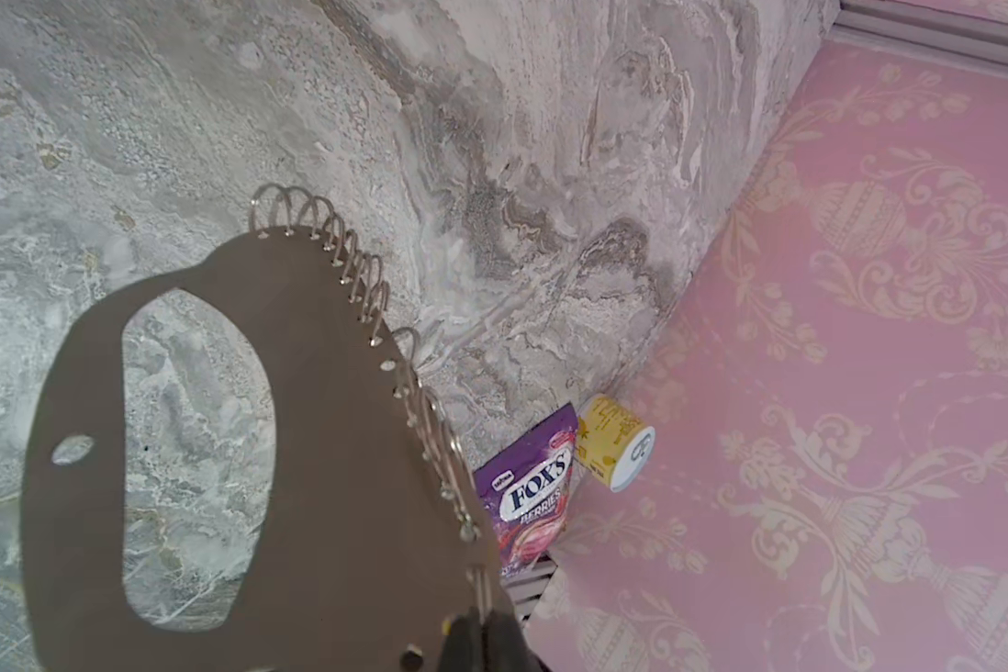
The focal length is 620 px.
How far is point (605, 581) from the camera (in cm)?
76.7
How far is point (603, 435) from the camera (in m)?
0.626
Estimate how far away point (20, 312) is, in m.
0.242
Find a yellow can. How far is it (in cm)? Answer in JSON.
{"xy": [615, 441], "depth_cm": 61.9}
